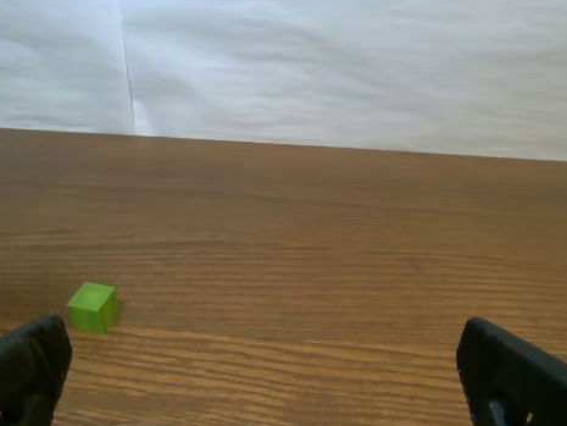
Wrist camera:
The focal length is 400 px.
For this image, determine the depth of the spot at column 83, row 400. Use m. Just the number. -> 0.253
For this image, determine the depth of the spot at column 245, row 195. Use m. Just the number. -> 0.492
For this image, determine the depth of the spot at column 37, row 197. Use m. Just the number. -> 0.456
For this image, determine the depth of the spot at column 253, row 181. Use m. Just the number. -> 0.527
